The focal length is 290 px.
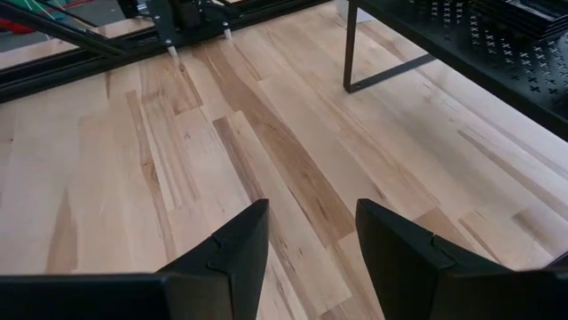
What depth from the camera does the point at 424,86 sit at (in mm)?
418

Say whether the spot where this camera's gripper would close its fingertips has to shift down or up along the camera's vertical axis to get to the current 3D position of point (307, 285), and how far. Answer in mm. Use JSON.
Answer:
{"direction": "down", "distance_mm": 96}

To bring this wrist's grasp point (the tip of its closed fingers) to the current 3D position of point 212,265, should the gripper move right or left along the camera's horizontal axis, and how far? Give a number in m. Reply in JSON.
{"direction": "left", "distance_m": 0.027}

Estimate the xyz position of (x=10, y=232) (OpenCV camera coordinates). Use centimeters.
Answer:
(-30.8, 8.0, 31.5)

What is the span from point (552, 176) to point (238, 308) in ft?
1.273

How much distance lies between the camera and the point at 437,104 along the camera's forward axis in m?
0.394

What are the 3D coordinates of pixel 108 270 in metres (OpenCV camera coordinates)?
(-0.179, 0.109, 0.282)

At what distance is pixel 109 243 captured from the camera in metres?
0.300

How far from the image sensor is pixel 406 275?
0.070 metres

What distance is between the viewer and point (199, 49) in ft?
1.723

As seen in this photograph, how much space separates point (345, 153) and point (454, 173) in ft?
0.406

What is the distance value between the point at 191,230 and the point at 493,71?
0.307 metres

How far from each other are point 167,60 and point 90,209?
29.7 cm

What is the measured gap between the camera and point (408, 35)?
269mm

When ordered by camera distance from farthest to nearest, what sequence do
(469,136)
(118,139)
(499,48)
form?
(118,139), (469,136), (499,48)

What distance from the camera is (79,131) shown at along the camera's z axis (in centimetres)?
41.1

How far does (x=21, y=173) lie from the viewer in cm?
36.7

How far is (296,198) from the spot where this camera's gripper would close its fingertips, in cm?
21.0

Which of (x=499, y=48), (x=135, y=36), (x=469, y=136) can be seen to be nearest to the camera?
(x=499, y=48)

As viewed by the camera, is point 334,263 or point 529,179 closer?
point 334,263

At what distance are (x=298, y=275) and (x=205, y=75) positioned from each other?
0.353 meters

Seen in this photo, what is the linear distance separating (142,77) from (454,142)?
1.583ft

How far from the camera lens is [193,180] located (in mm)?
343

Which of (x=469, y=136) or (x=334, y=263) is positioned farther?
(x=469, y=136)

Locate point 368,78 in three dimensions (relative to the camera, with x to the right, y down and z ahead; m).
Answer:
(0.120, -0.123, 0.436)

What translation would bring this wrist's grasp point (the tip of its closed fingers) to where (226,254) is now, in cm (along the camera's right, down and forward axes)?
(-2.5, 0.3, -4.5)

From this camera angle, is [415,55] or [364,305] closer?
[364,305]
